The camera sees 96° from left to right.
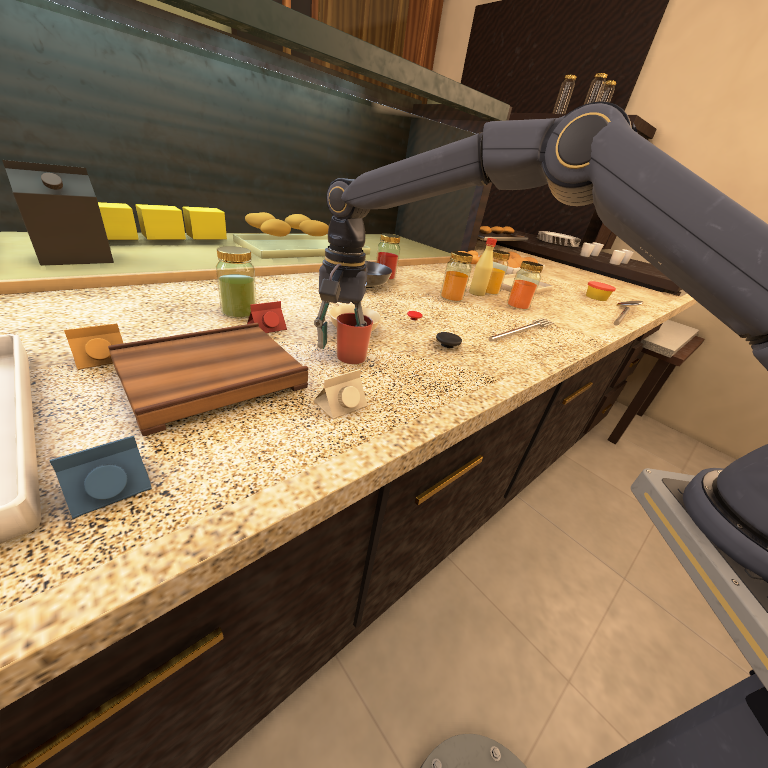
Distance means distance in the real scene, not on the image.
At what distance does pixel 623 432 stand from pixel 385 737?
195.9 centimetres

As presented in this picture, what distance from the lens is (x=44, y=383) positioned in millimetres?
462

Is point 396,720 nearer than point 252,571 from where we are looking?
No

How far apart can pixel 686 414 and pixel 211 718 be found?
2.894 m

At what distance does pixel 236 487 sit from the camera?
0.366 m

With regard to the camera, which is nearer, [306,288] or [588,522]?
[306,288]

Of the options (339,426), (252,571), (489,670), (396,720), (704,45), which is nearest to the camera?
(339,426)

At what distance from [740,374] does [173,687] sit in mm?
2934

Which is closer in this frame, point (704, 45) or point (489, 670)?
point (489, 670)

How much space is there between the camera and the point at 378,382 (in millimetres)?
582

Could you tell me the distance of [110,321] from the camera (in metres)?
0.631

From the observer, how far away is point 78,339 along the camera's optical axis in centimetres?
49.8

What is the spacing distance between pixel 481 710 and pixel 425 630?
9.25 inches

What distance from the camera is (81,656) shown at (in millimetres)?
235

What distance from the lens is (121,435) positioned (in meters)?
0.404

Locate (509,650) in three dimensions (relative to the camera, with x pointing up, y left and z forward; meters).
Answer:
(-0.849, -0.400, 1.100)

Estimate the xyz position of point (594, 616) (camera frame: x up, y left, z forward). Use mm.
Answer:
(-827, -748, 1227)

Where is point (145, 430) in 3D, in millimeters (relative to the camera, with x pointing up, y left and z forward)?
(-54, 279, 404)

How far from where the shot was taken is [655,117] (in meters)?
2.044

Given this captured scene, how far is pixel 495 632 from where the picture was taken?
1.138m

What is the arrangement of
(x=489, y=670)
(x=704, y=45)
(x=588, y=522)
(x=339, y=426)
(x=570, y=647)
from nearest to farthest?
(x=339, y=426) → (x=489, y=670) → (x=570, y=647) → (x=588, y=522) → (x=704, y=45)

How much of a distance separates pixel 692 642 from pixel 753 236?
1590 mm

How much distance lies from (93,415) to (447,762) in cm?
109.8
